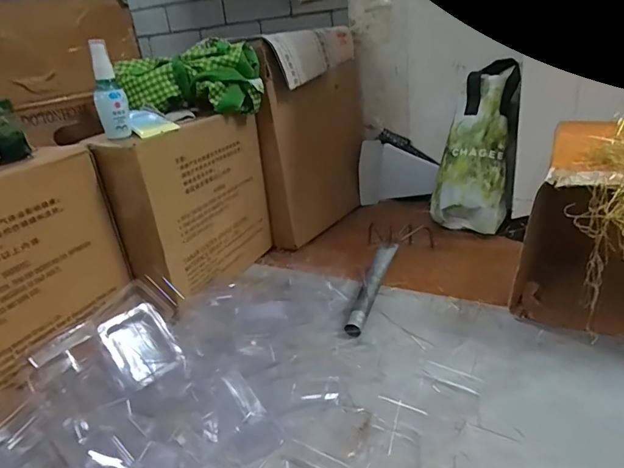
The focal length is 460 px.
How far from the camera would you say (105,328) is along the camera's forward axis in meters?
0.563

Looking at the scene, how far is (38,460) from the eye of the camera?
18.26 inches

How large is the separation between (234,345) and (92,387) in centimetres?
17.6

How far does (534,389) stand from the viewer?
0.495m

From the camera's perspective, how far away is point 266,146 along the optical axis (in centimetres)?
81.4

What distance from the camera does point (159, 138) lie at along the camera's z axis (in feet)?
1.986

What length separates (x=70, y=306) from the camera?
57.7 cm

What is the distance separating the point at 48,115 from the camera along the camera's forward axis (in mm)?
728

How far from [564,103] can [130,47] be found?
76.0 centimetres

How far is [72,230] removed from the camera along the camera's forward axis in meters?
0.569

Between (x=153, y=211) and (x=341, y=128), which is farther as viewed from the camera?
(x=341, y=128)

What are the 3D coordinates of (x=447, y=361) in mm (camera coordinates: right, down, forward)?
(161, 152, 543)

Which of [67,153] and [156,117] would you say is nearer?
[67,153]

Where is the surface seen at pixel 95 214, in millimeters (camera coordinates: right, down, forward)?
(-283, -25, 595)

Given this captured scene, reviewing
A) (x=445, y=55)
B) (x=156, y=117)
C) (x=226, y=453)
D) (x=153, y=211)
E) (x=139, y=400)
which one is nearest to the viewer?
(x=226, y=453)

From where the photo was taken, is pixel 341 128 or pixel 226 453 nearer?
pixel 226 453

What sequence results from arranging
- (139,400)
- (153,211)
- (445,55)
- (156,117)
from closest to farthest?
(139,400)
(153,211)
(156,117)
(445,55)

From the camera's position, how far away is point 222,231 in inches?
29.36

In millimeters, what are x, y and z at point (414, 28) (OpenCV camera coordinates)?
(215, -432, 957)

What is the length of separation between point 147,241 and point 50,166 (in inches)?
6.08

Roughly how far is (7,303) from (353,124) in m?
0.735

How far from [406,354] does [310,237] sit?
41.0 cm

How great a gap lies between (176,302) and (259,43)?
1.453 ft
